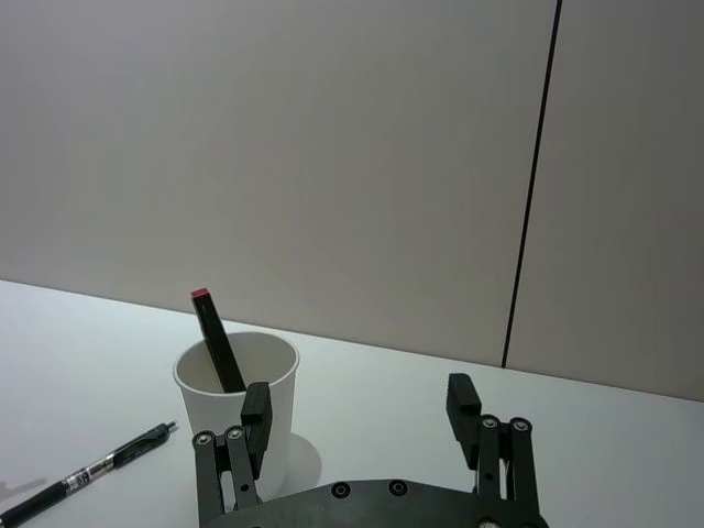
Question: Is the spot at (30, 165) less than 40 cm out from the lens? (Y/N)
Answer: N

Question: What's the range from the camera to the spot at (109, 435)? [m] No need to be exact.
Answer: Approximately 0.41 m

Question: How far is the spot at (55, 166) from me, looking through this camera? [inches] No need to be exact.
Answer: Approximately 24 in

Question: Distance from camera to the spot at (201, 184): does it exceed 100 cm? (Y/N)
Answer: N

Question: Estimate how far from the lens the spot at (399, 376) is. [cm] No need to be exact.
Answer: Approximately 50 cm

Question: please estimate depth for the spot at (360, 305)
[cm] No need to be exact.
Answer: Approximately 56 cm

